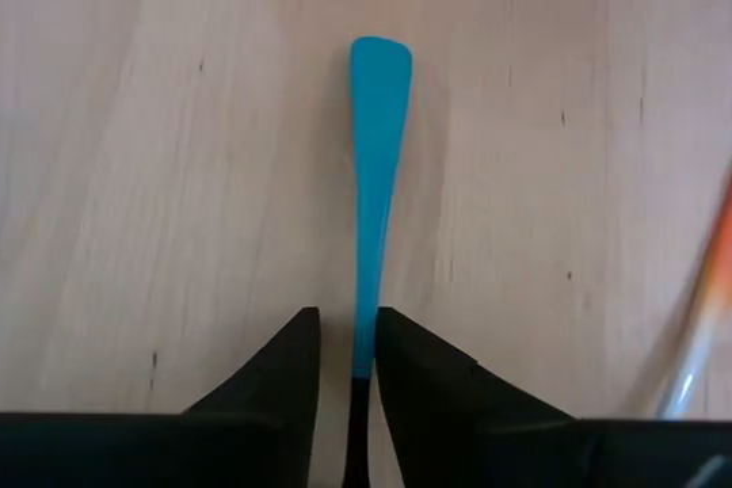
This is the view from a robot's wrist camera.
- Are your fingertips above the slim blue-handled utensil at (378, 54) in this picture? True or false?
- False
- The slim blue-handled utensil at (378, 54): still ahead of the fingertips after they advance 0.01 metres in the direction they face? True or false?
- True
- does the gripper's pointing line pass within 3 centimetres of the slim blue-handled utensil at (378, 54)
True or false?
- False
